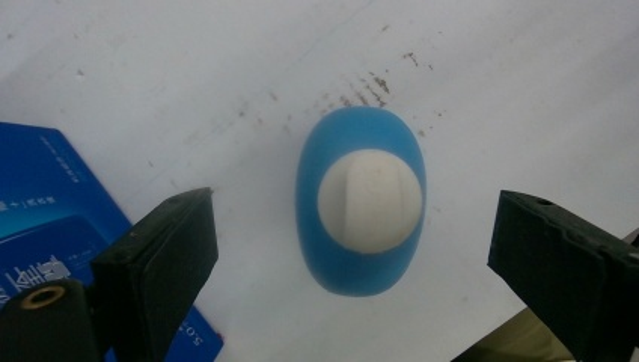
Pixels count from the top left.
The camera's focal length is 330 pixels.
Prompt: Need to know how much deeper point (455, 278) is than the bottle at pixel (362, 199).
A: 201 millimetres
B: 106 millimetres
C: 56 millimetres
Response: A

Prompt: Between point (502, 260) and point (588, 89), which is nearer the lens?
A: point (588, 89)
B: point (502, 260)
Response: B

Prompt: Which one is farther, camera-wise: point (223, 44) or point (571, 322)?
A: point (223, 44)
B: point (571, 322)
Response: A

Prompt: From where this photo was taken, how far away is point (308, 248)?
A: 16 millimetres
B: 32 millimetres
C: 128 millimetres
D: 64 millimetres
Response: C

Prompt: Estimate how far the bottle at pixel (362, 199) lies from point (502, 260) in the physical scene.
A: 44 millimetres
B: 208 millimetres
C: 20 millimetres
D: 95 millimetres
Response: A

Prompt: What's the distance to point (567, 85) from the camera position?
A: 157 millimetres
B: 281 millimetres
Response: B

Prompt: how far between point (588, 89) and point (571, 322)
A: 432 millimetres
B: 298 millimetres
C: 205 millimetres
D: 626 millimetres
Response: B

